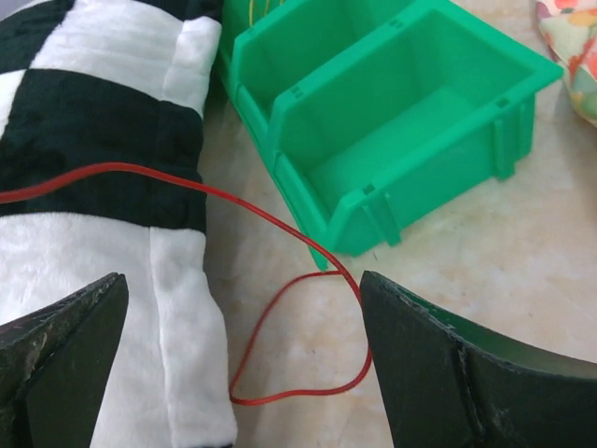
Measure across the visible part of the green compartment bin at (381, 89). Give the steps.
Actual size ≈ 23.5 cm
Edges: (247, 127), (533, 127)
Size in the image = 533 - 247 = 286 px
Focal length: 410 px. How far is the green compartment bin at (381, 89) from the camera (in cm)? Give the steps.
Depth = focal length * actual size / size in the image = 410 * 23.5 / 286 = 33.7 cm
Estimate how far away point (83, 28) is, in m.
0.375
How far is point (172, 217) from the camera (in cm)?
28.9
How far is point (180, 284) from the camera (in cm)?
26.3
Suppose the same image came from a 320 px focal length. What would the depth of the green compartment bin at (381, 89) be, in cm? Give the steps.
Depth = focal length * actual size / size in the image = 320 * 23.5 / 286 = 26.3 cm
